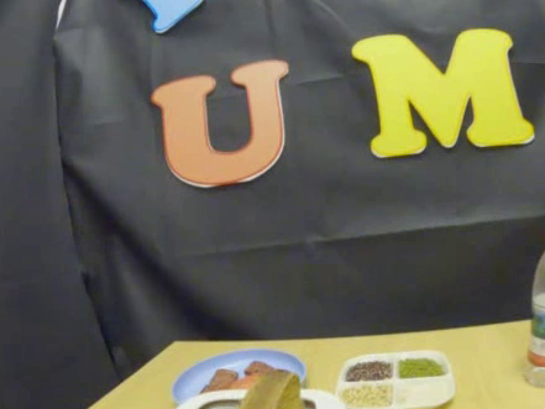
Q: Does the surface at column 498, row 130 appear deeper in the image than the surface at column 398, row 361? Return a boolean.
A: true
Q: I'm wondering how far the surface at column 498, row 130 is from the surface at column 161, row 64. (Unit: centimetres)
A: about 78.3 cm
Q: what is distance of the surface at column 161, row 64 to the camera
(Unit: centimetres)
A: about 89.0 cm
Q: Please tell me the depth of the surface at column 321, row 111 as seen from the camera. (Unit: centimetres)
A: about 82.4 cm
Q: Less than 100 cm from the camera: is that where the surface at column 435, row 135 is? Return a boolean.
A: true
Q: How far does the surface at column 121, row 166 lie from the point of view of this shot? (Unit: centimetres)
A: about 85.9 cm
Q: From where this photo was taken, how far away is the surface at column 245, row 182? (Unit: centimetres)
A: about 85.1 cm
